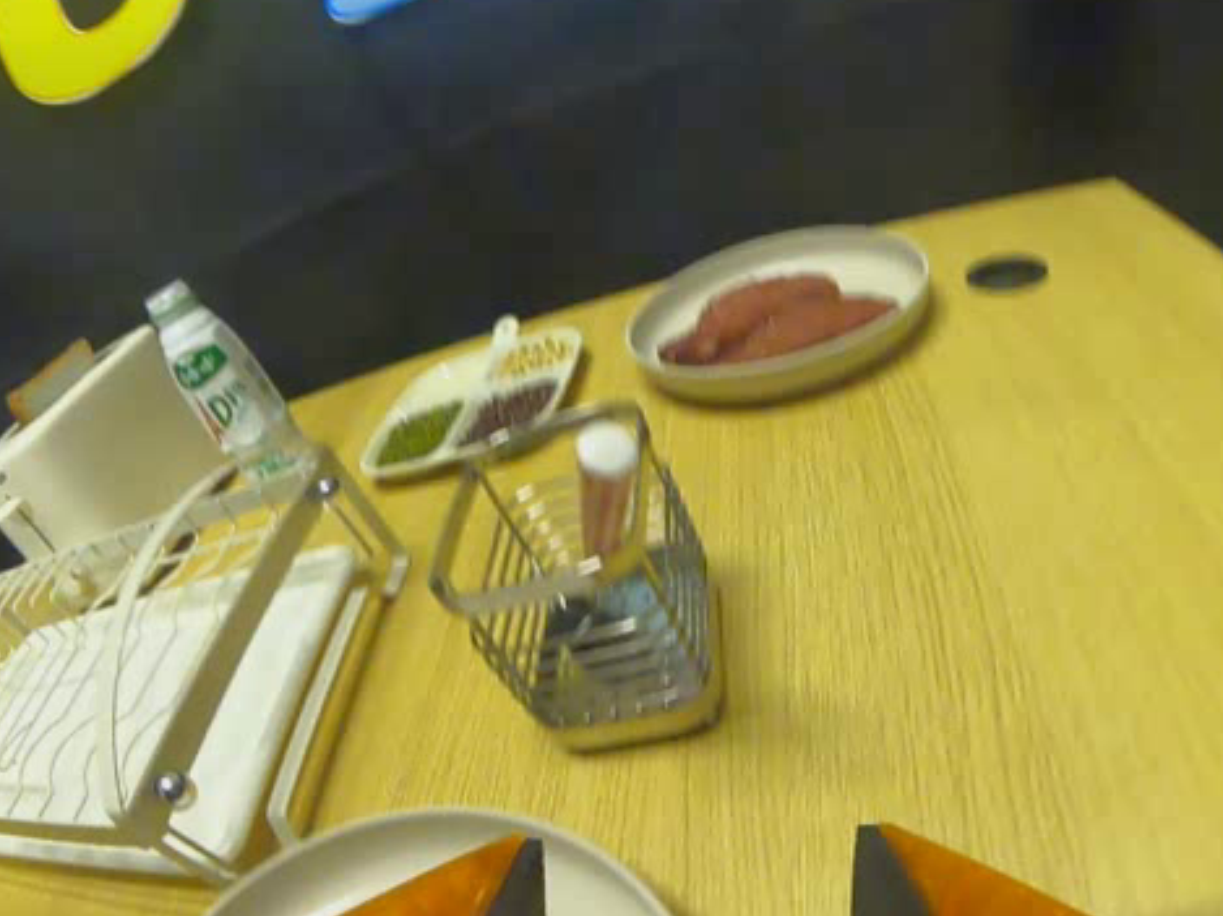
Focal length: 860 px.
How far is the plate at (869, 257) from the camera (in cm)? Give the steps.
True size: about 18.9 cm
Opposite edges: (629, 350), (927, 283)
Size in the image = sqrt((927 - 629)^2 + (350 - 283)^2) = 305 px
Depth = focal length * true size / size in the image = 860 * 18.9 / 305 = 53.3 cm
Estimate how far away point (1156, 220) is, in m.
0.49
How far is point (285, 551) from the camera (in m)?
0.35
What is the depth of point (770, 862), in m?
0.24
